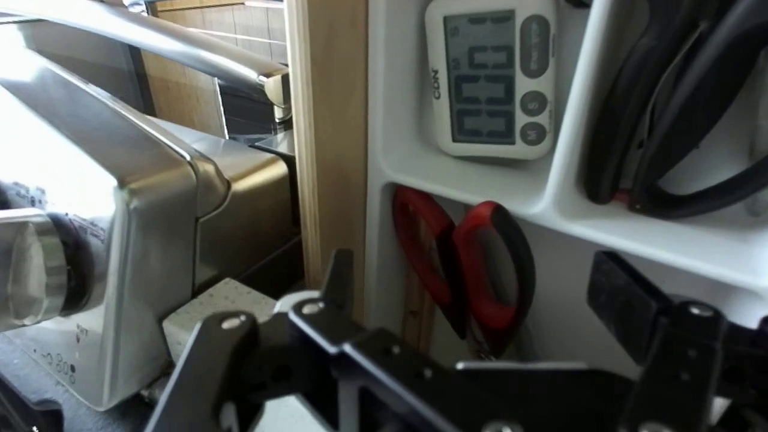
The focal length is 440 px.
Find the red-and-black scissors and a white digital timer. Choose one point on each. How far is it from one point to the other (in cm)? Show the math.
Red-and-black scissors: at (459, 287), depth ≈ 25.6 cm
White digital timer: at (489, 35), depth ≈ 20.8 cm
Offset in the image plane ≈ 12.7 cm
Depth offset = 25.6 - 20.8 = 4.8 cm
Distance = √(offset in the image plane² + depth offset²) = √(12.7² + 4.8²) = 13.6 cm
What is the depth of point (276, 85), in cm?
29.3
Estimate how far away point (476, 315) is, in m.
0.255
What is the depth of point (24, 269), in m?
0.185
